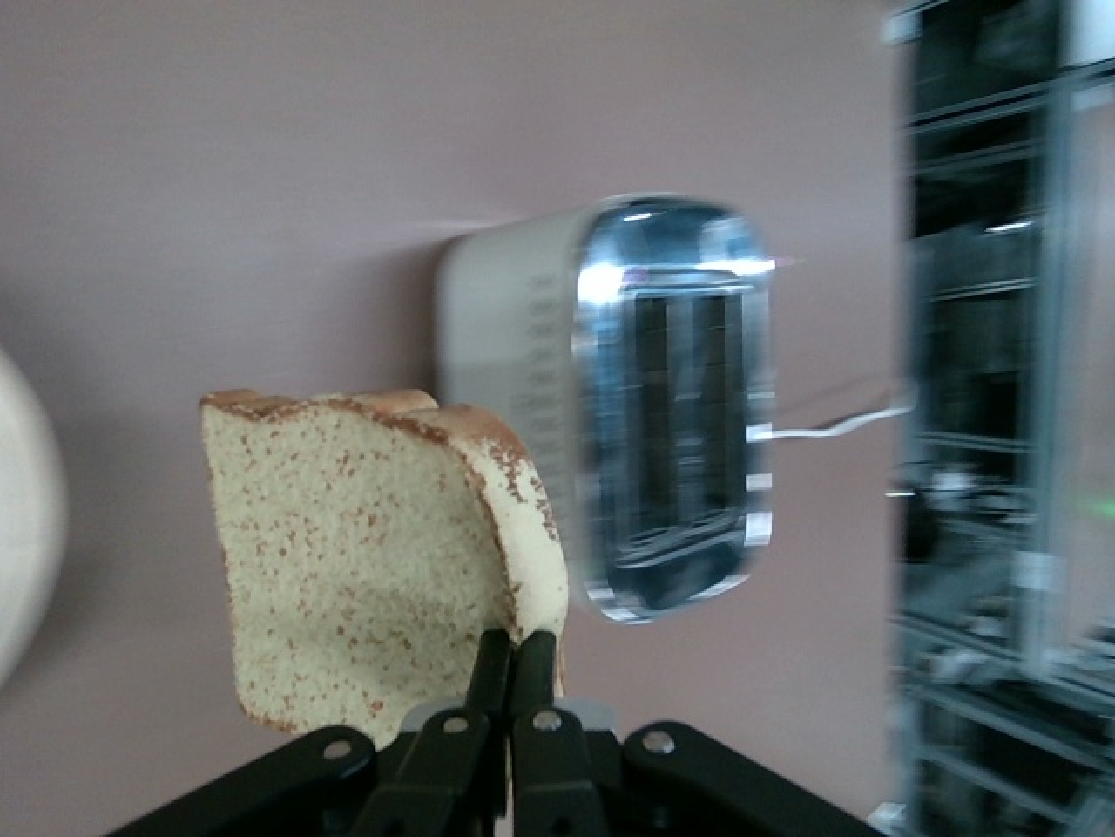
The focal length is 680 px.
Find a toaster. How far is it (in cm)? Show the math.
Location: (605, 323)
Endpoints: (604, 201), (604, 612)
Size in pixels = 612 − 201 = 411 px
Physical size ≈ 22.6 cm
Depth = focal length × physical size / size in pixels = 680 × 22.6 / 411 = 37.4 cm
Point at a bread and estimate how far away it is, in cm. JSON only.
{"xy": [385, 522], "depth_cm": 16.6}
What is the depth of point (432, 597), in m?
0.163
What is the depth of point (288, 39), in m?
0.413
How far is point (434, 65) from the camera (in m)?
0.471
